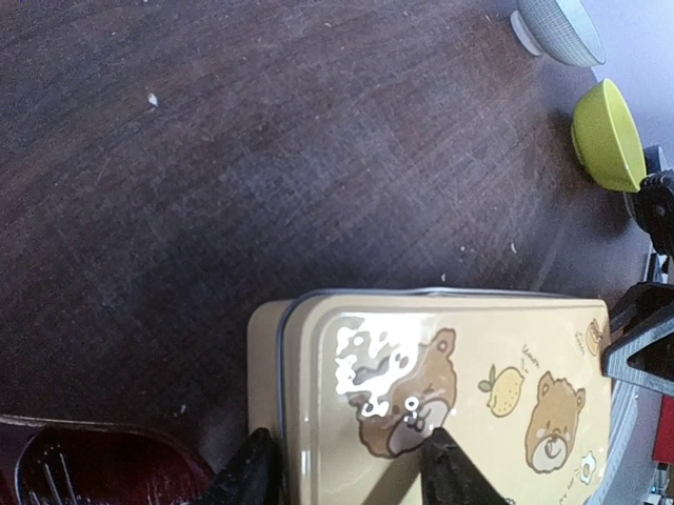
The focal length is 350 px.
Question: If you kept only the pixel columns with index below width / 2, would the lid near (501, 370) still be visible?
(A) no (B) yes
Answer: A

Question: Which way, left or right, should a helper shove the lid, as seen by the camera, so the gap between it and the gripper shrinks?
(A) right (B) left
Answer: B

